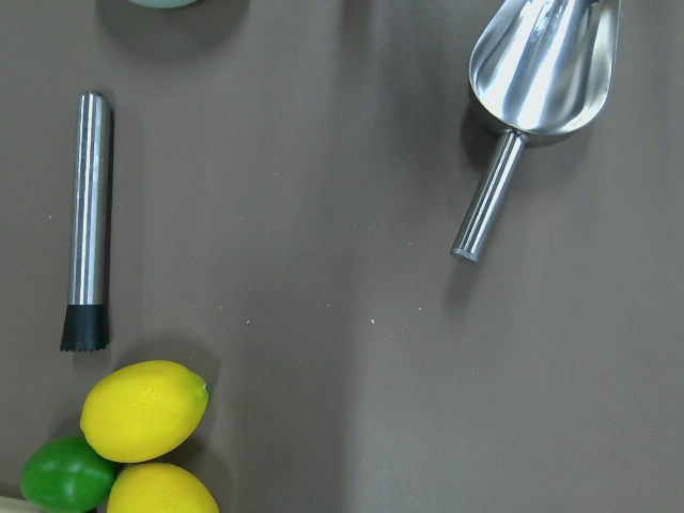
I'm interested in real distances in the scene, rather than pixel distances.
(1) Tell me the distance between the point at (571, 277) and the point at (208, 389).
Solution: 0.288 m
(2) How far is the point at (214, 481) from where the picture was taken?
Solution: 0.380 m
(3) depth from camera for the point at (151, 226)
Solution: 0.401 m
